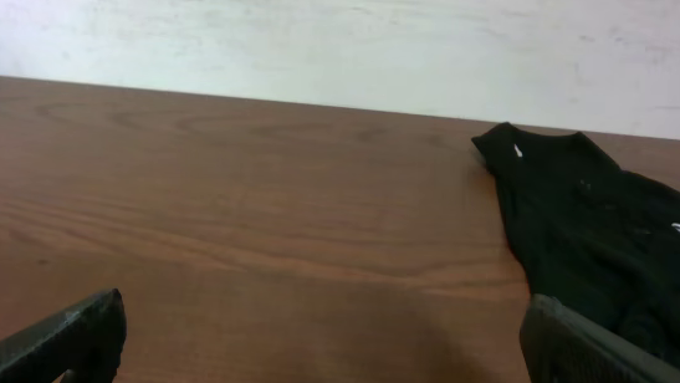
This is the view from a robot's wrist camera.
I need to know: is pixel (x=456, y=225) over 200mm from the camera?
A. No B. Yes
B.
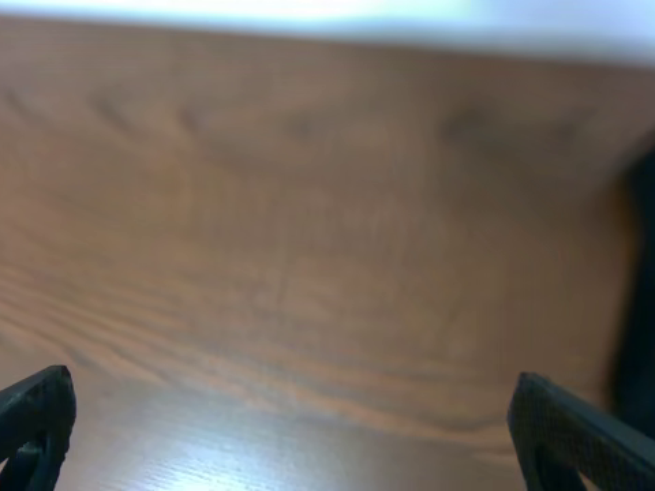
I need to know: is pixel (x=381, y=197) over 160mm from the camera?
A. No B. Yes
B.
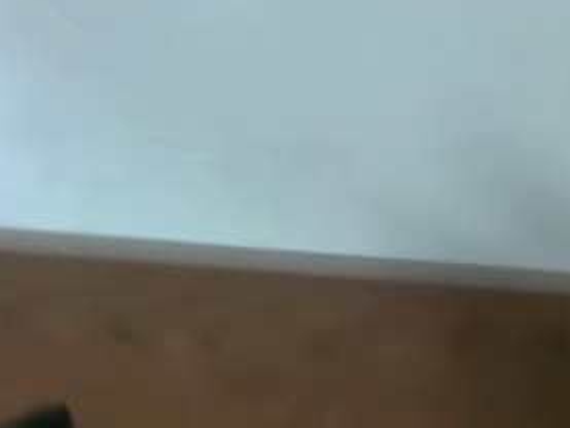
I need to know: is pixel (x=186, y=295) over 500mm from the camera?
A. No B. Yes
B.
